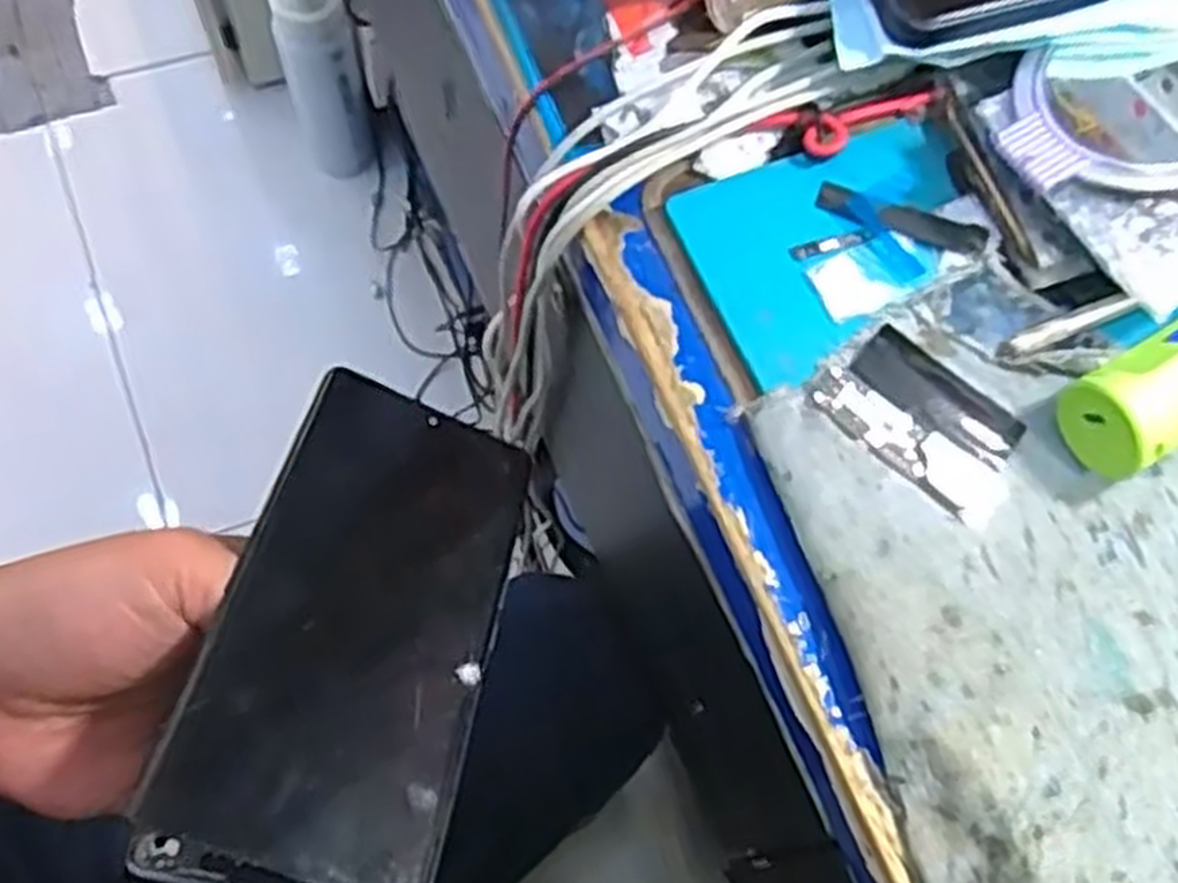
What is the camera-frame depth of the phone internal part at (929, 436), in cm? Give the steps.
Edges: (828, 363), (1003, 496)
Real size parallel to the image plane ≈ 7.3 cm
Size in pixels = √((1003 − 828)² + (496 − 363)²) = 220 px
Focal length ≈ 1060 px
Distance = focal length × real size ÷ size in pixels = 1060 × 7.3 ÷ 220 = 35.2 cm
